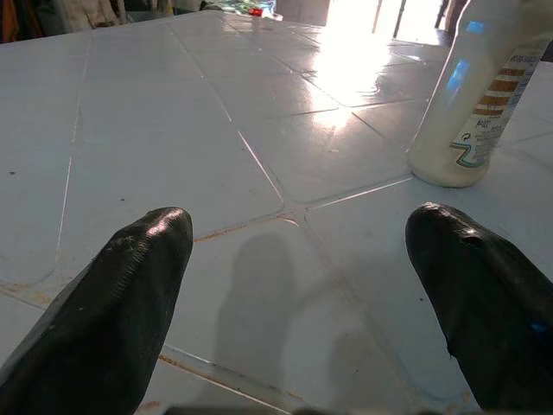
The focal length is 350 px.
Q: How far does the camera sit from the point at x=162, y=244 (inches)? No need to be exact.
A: Approximately 3 inches.
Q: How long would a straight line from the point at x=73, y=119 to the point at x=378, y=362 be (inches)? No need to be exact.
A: Approximately 10 inches.
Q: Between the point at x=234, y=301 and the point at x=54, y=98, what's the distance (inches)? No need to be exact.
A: Approximately 10 inches.
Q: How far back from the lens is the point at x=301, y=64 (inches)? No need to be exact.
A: Approximately 18 inches.
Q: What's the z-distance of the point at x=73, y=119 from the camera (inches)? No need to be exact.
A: Approximately 10 inches.
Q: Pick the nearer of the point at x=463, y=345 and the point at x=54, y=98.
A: The point at x=463, y=345.
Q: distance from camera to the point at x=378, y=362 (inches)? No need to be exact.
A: Approximately 5 inches.
